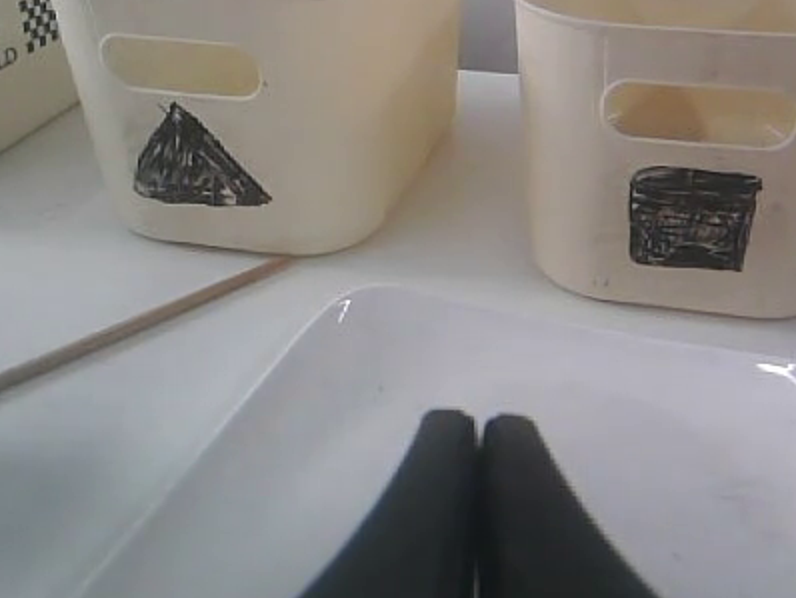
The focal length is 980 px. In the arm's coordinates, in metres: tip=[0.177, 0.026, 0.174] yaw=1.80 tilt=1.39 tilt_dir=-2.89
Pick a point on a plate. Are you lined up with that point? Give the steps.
Plate: at (641, 477)
Spot straight below the gripper: below the image
Offset right in the image ≈ 0.052 m
Offset up in the image ≈ 0.178 m
Image right, in the arm's axes = (cos(yaw), sin(yaw)) = (cos(1.80), sin(1.80)) = (-0.227, 0.974)
Image up, in the arm's axes = (-sin(yaw), cos(yaw)) = (-0.974, -0.227)
Move = offset right × image right + offset up × image up = 0.052 × (-0.227, 0.974) + 0.178 × (-0.974, -0.227) = (-0.185, 0.010) m
Target = tip + move = (0.177, 0.026) + (-0.185, 0.010) = (-0.008, 0.036) m
Length of the move = √((-0.185)² + 0.010²) = 0.185 m
Lined up (within 0.02 m)? 0.185 ≥ 0.02, so no
